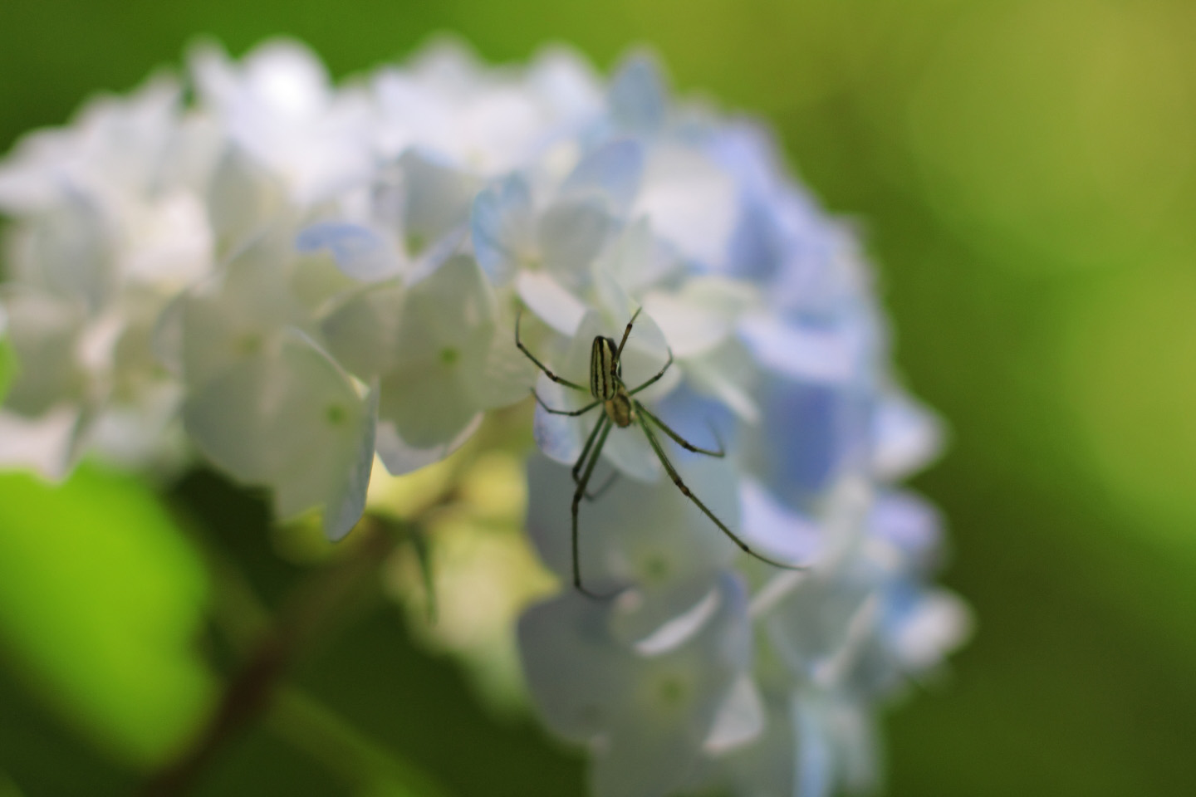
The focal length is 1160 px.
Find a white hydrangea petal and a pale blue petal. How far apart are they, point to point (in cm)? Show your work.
White hydrangea petal: at (633, 524), depth ≈ 11.3 cm
Pale blue petal: at (354, 476), depth ≈ 10.1 cm
Gap across the image ≈ 2.5 cm
Depth gap = 11.3 - 10.1 = 1.2 cm
Straight-line distance = √(gap across the image² + depth gap²) = √(2.5² + 1.2²) = 2.8 cm
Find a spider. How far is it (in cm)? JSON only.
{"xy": [623, 418], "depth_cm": 10.8}
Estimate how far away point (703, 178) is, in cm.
11.9
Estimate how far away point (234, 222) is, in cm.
11.5
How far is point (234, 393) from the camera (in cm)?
11.0
